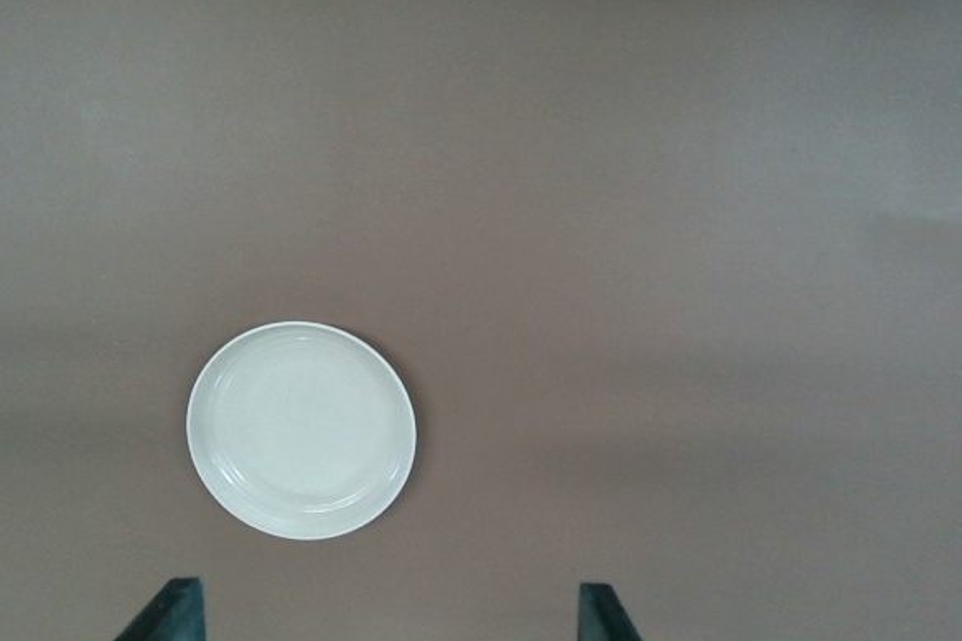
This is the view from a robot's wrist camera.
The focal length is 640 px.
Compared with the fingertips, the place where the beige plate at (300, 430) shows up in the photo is higher.
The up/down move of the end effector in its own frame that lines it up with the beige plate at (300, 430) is 47 mm down.
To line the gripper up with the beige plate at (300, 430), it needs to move 110 mm left.
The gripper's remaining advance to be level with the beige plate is 407 mm.
